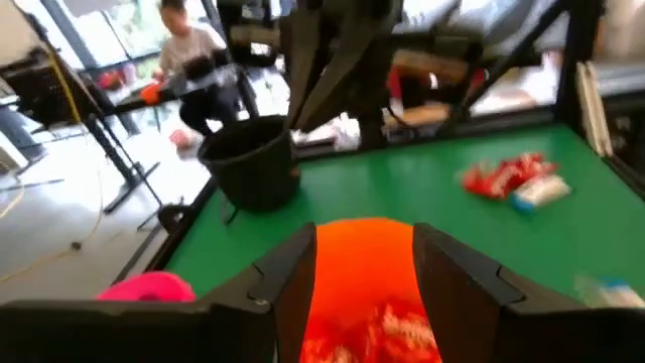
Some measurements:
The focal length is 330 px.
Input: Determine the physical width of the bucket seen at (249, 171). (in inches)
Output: 5.3 inches.
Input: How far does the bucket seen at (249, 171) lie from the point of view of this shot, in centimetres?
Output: 53.1 centimetres.
